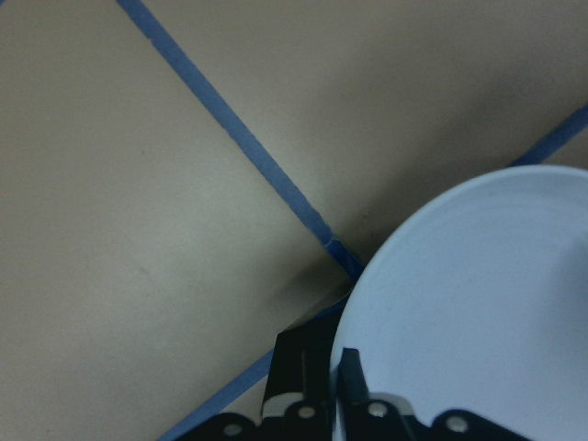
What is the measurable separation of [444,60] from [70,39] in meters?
0.189

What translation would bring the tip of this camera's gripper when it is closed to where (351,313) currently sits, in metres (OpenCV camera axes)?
(0.009, -0.022, 0.007)

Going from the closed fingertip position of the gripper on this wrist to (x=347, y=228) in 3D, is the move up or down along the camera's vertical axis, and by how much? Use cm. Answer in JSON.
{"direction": "up", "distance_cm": 5.4}

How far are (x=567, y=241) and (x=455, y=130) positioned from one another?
7.3 cm

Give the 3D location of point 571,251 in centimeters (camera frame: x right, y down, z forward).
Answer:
(12.0, 1.3, 18.5)

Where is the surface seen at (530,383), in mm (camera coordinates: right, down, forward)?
(107, 74, 195)

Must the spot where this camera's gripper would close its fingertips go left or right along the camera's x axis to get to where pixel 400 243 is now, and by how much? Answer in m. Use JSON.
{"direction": "right", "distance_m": 0.029}

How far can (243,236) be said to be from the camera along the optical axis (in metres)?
0.229

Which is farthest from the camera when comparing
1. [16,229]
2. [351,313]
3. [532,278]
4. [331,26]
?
[16,229]

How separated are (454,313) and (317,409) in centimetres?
9.8

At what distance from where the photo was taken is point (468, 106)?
0.213 metres

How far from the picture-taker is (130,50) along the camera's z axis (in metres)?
0.216

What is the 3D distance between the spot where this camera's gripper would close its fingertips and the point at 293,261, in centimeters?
7.9

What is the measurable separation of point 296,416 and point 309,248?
123 millimetres

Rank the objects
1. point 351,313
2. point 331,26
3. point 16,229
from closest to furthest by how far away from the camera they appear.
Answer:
point 351,313 → point 331,26 → point 16,229

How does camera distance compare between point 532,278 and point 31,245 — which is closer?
point 532,278

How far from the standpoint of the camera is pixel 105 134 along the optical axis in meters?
0.223

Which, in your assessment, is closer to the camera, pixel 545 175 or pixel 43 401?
pixel 545 175

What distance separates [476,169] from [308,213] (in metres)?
0.089

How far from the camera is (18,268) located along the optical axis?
0.775 ft

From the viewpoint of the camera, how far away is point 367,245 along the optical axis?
227mm

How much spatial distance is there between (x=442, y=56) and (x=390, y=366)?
0.149 m

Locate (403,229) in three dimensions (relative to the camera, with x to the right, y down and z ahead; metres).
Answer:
(0.042, 0.003, 0.167)

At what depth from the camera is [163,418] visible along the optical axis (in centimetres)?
24.7

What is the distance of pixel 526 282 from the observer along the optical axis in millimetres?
187

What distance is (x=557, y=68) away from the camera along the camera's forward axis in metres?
0.209
